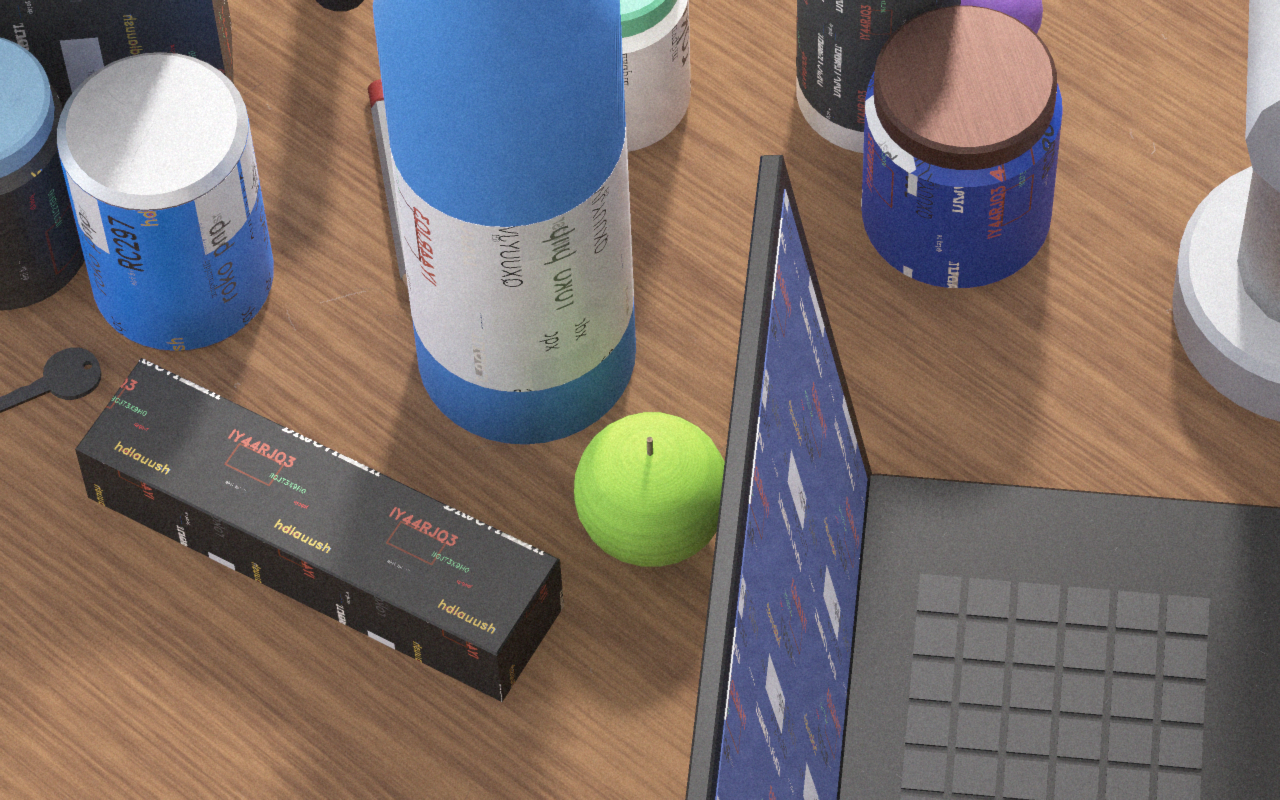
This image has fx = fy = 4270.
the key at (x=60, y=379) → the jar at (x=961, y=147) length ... 0.37 m
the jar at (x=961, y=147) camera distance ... 1.64 m
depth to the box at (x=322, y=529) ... 1.63 m
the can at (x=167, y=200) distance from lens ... 1.63 m
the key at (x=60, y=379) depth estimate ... 1.71 m
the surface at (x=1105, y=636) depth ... 1.63 m
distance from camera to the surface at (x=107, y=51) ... 1.72 m
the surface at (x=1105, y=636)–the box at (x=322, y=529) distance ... 0.30 m
